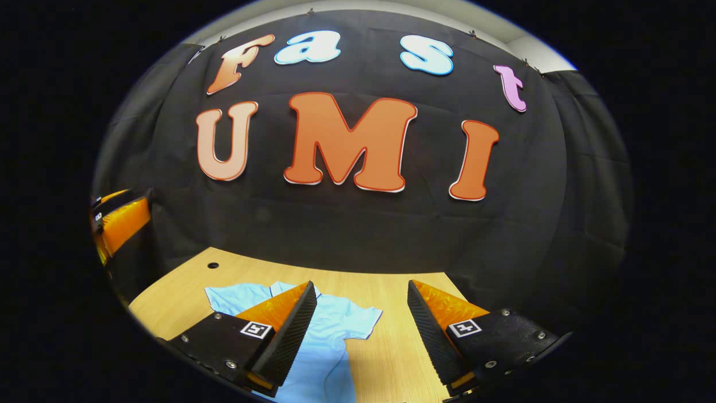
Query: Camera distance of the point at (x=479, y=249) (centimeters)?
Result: 57
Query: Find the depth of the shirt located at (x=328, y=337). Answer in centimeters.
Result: 31
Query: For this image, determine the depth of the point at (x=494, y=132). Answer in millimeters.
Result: 462
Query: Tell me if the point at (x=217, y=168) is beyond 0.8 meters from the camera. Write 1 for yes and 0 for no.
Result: 0
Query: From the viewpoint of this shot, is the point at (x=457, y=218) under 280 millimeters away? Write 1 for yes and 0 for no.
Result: 0
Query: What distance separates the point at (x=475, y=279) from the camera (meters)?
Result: 0.57
